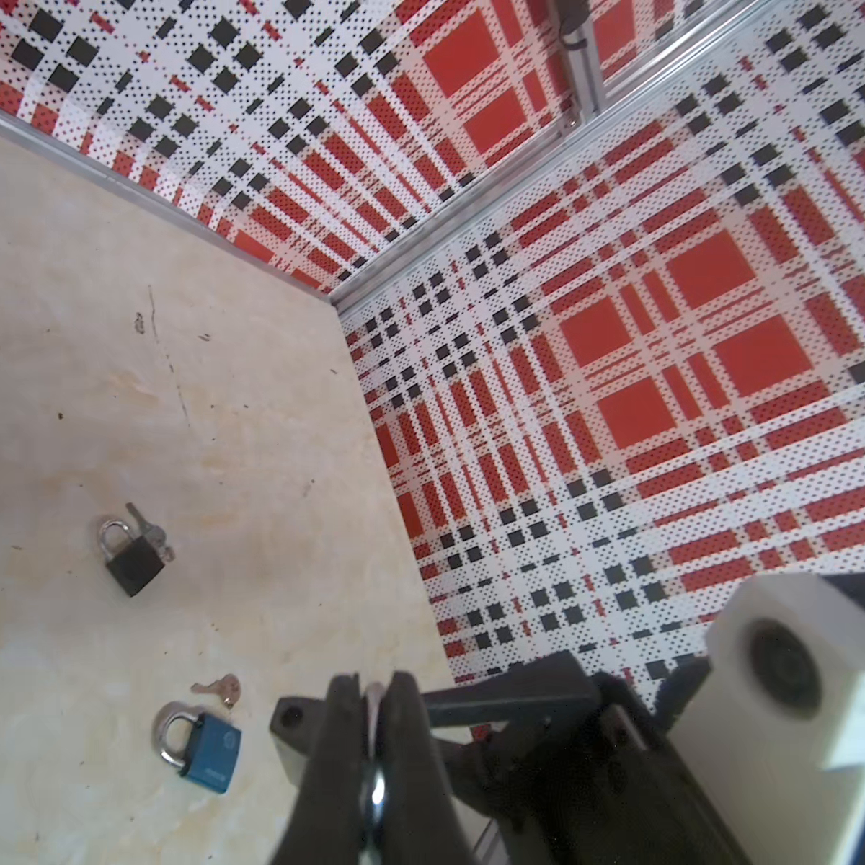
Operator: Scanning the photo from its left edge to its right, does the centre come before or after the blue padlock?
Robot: after
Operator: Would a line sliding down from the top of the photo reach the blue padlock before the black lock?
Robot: no
